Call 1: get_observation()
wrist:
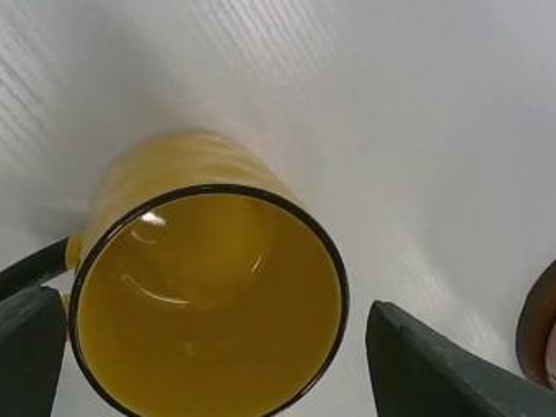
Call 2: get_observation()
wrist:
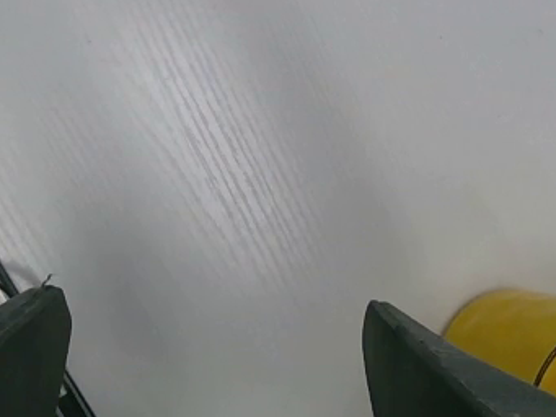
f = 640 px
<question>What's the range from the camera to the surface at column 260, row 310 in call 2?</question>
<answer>About 0.321 metres.</answer>
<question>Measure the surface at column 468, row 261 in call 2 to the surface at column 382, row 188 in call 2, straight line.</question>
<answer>About 0.064 metres.</answer>
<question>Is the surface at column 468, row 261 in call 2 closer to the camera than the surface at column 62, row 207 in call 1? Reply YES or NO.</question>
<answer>NO.</answer>
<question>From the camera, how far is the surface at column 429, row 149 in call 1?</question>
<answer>About 0.288 metres.</answer>
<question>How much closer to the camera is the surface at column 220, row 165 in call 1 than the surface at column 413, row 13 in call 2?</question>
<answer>0.128 metres.</answer>
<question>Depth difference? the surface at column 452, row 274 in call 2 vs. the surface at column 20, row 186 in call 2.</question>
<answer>About 0.058 metres.</answer>
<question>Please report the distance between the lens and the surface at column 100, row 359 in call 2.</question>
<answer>About 0.301 metres.</answer>
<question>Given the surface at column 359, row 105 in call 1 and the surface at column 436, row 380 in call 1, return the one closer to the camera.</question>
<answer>The surface at column 436, row 380 in call 1.</answer>
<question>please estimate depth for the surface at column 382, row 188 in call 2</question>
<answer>About 0.335 metres.</answer>
